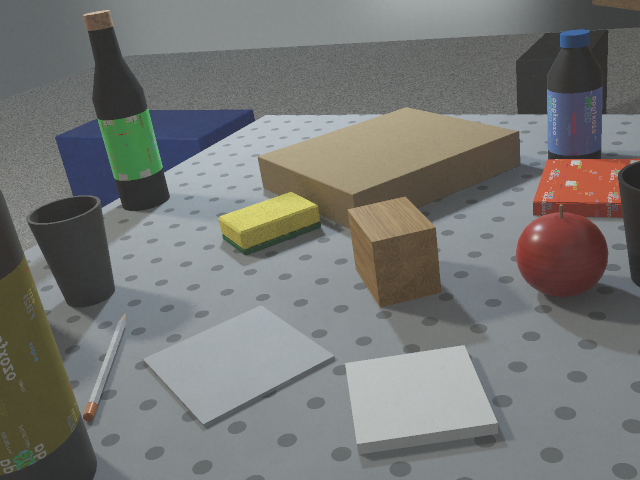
Question: Compare the bottle seen at column 124, row 120 with the tile seen at column 235, row 363: which one is closer to the camera?
Answer: I'd say the tile.

Question: Could you estimate how far the box seen at column 390, row 161 is from the camera?
Answer: Estimated at 78.0 cm.

Question: distance from the bottle seen at column 124, row 120 to the box seen at column 390, row 161?
Answer: Just about 31.2 cm.

Question: Give me the range from the camera to the spot at column 199, row 383.
Answer: Looks like 52.1 cm.

Question: Judging from the image, how far is the tile seen at column 235, row 363 from the spot at column 22, row 448?
Answer: Straight line: 17.3 cm.

